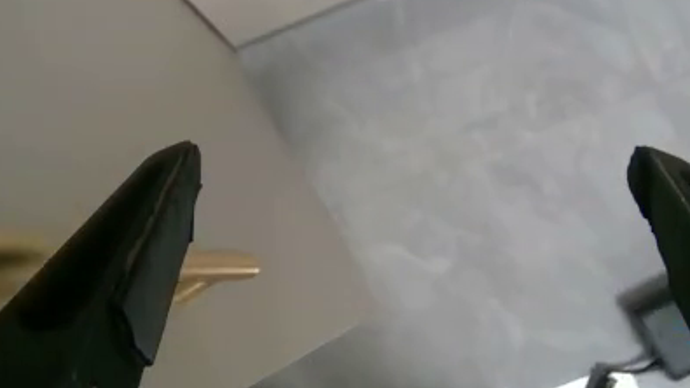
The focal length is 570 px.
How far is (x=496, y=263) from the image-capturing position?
31.43 inches

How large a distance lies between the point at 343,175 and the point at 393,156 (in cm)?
8.1

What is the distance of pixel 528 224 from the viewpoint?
799 millimetres

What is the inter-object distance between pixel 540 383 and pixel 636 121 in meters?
0.391

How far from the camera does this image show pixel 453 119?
84.0 centimetres

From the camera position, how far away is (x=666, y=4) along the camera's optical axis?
80.3 cm

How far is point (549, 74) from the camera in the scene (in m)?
0.822

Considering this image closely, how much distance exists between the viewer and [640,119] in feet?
2.588

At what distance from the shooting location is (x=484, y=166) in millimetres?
824

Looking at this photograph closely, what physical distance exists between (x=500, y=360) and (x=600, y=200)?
26.4 centimetres

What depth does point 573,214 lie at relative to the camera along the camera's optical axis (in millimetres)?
791

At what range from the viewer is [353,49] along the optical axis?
88.2 centimetres

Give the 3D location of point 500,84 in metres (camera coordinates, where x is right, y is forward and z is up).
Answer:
(0.232, 0.834, 0.162)

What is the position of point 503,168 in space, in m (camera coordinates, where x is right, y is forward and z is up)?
(0.232, 0.819, 0.037)

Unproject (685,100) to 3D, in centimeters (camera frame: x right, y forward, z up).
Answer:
(48.5, 78.0, 13.3)

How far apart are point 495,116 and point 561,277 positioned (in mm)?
248

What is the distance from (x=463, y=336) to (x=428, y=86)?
366 mm

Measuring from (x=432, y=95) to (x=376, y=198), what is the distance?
6.94 inches
